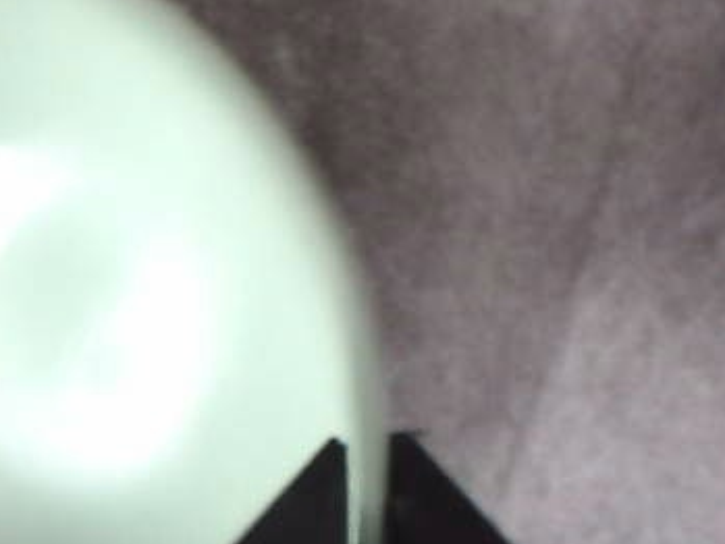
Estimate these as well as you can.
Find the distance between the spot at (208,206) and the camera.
6.0 in
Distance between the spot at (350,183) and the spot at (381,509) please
2.6 in
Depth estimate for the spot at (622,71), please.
5.8 in
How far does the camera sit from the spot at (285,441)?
5.8 in
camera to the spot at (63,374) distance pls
6.5 in
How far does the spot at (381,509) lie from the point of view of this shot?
4.4 in
